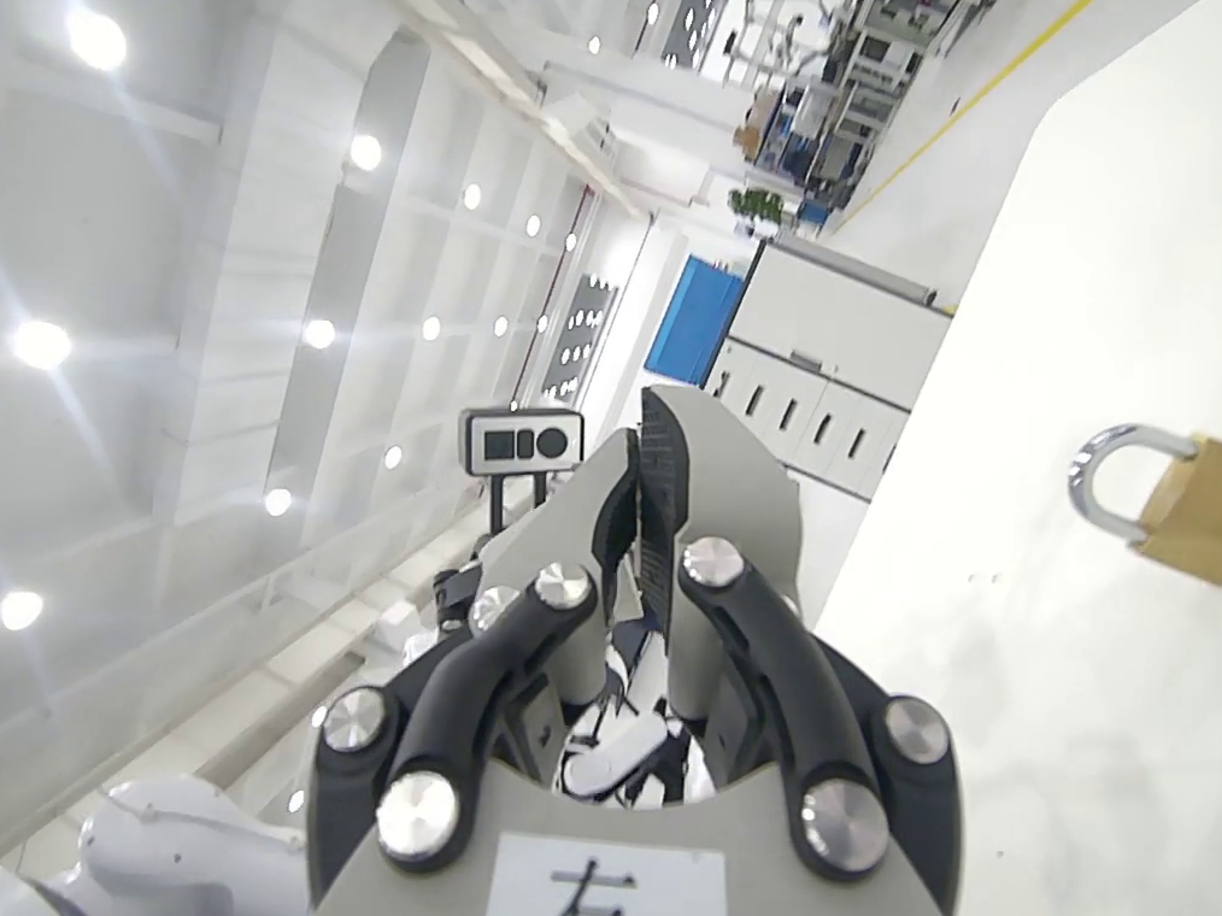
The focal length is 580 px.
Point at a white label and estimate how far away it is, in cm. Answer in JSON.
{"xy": [574, 912], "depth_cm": 5.0}
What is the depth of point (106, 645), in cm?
328.0
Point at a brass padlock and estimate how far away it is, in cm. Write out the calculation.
Position in the image: (1206, 515)
Opposite edges: (1146, 556), (1194, 435)
Size in the image = sqrt((1194 - 1146)^2 + (556 - 435)^2) = 130 px
Physical size ≈ 4.1 cm
Distance = focal length * physical size / size in the image = 580 * 4.1 / 130 = 18.3 cm
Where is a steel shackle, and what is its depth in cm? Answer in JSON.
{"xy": [1126, 435], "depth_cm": 17.0}
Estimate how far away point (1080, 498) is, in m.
0.176
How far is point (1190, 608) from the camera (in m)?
0.180
